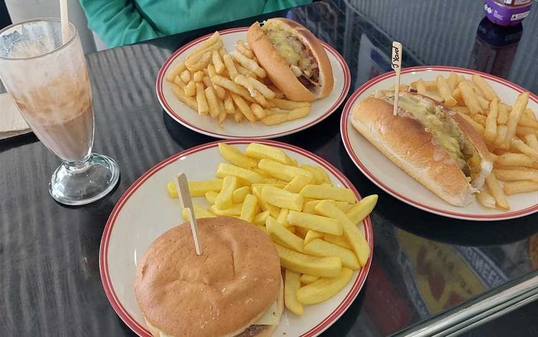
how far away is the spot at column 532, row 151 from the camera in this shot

~86.8 centimetres

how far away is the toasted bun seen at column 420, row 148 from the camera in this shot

~86.7 centimetres

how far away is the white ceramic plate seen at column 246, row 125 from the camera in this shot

~95.9 centimetres

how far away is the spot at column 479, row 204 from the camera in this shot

~84.5 centimetres

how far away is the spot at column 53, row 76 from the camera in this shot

~79.6 centimetres

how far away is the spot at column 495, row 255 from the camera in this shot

~80.5 centimetres

